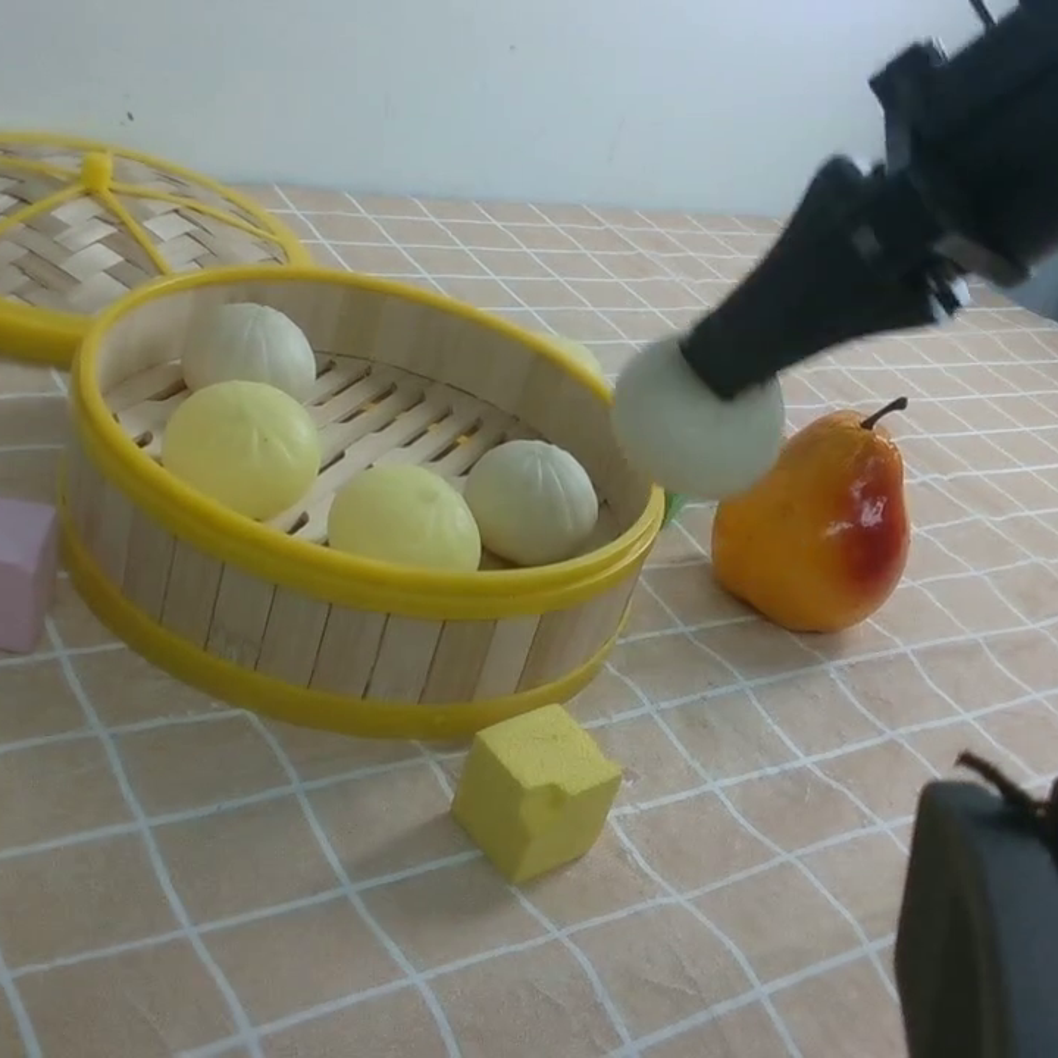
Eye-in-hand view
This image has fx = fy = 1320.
(1) Before I do anything, I need to know how wide the yellow cube is. Report lengths in millimetres. Reply in plain English.
Solution: The yellow cube is approximately 48 mm in width.
(2) Find the distance between the yellow cube and the camera. Report lengths in millimetres. Reply in plain English.
Solution: The camera sees the yellow cube at a depth of 392 mm.
(3) How much is the distance from the yellow bun @ 240,445 to the yellow cube @ 540,781, in millimetres? Reply in plain English.
Solution: The yellow bun @ 240,445 and the yellow cube @ 540,781 sit about 161 mm from each other.
